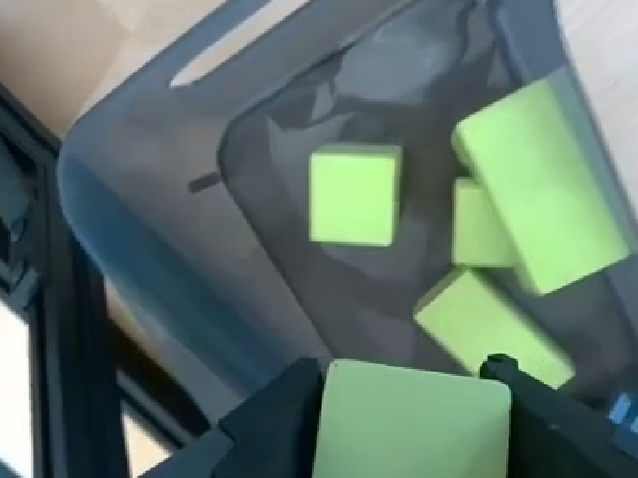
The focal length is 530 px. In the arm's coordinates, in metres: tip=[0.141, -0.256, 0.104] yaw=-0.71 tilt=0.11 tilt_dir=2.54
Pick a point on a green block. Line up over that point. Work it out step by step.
Green block: pixel (409, 457)
Spot straight below the gripper: (388, 383)
Offset right in the picture ≈ 0.004 m
Offset up in the picture ≈ 0.005 m (measured in the arm's xy plane; from this camera angle, the point appears below the landing spot)
Picture right, in the arm's axes = (cos(yaw), sin(yaw)) = (cos(-0.71), sin(-0.71)) = (0.758, -0.652)
Picture up, in the arm's axes = (-sin(yaw), cos(yaw)) = (0.652, 0.758)
Move = offset right × picture right + offset up × picture up = 0.004 × (0.758, -0.652) + 0.005 × (0.652, 0.758) = (0.006, 0.001) m
Target = tip + move = (0.141, -0.256) + (0.006, 0.001) = (0.147, -0.255) m
Distance to move = √(0.006² + 0.001²) = 0.006 m
Lined up before moving (within 0.02 m)? 0.006 < 0.02, so yes
